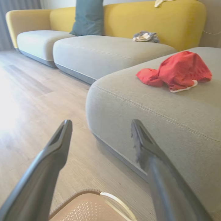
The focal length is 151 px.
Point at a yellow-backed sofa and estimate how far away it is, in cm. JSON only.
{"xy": [156, 18], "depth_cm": 123.7}
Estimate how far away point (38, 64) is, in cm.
196.5
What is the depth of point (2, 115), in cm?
99.7
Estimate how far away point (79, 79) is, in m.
1.49
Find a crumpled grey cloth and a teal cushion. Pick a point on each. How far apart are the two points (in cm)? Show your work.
Crumpled grey cloth: at (145, 36), depth ≈ 118.1 cm
Teal cushion: at (89, 16), depth ≈ 161.9 cm
Difference across the image ≈ 65.0 cm
Depth difference = 161.9 - 118.1 = 43.8 cm
Total distance = √(difference across the image² + depth difference²) = √(65.0² + 43.8²) = 78.4 cm
